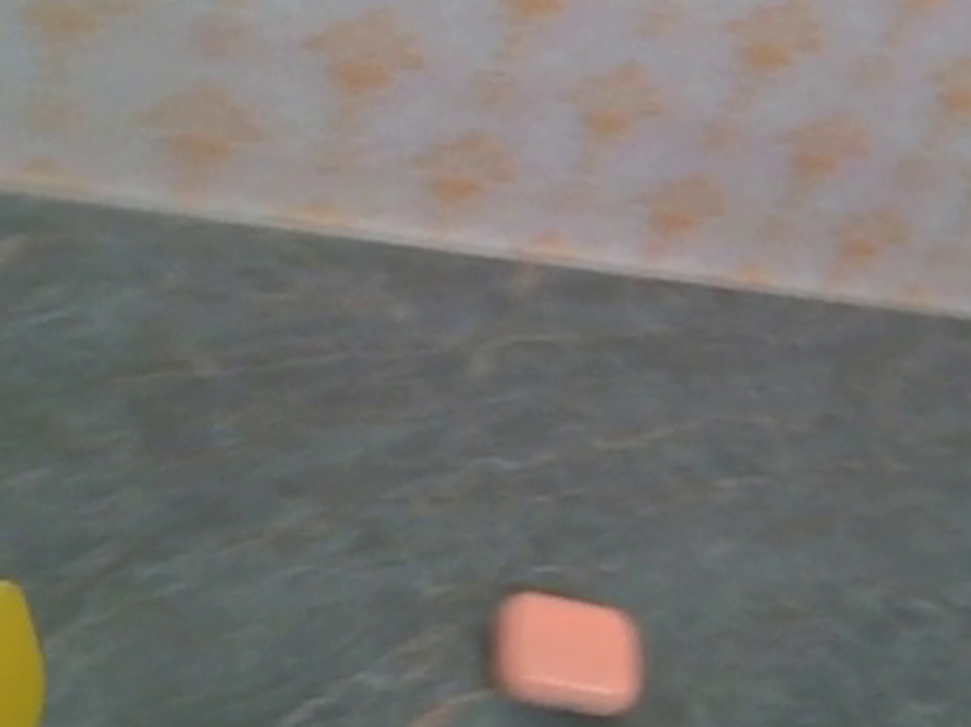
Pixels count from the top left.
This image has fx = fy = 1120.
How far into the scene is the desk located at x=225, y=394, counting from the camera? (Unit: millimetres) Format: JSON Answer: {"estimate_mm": 498}
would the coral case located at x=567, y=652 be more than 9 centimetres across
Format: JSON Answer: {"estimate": false}
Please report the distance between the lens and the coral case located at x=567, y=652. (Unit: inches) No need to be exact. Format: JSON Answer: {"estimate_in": 17}
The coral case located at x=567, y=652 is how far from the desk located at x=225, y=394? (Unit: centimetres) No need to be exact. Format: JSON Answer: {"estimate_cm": 19}
